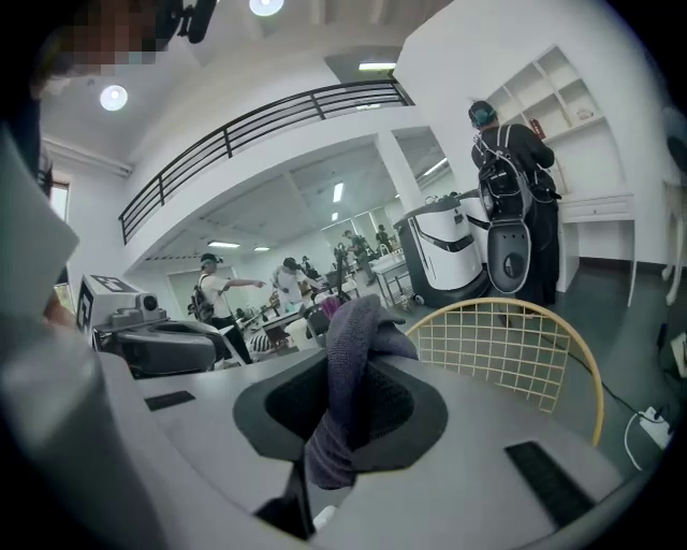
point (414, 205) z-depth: 2029mm
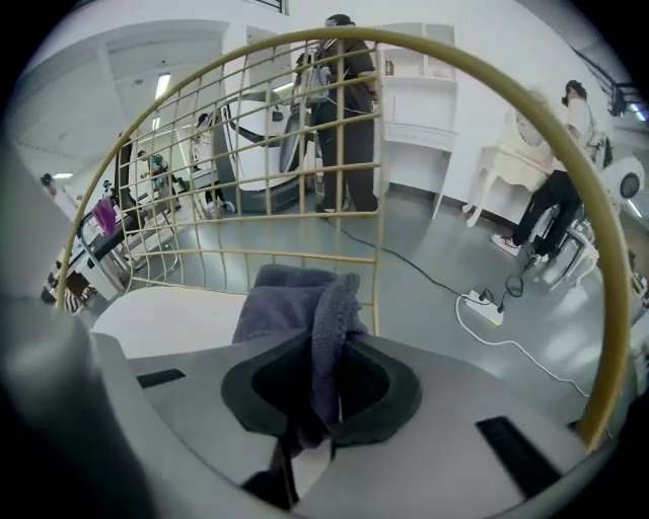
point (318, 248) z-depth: 1000mm
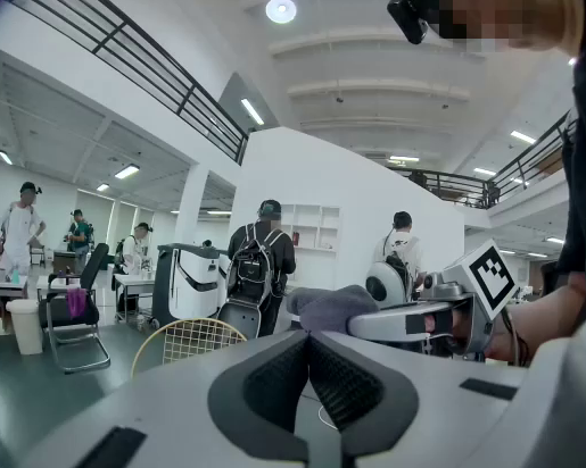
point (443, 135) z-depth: 3938mm
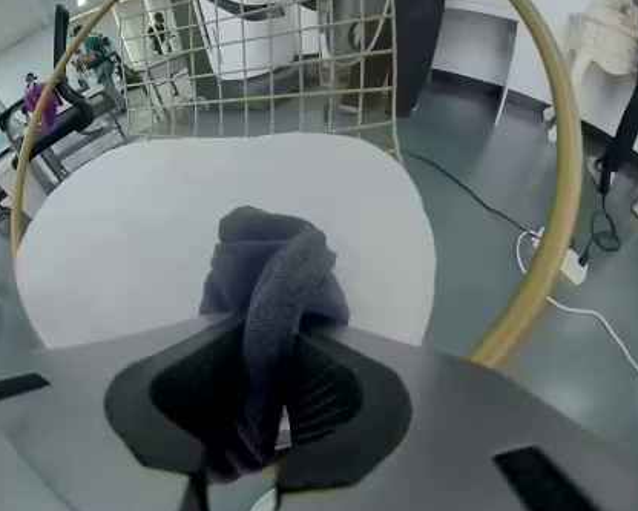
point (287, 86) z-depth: 1299mm
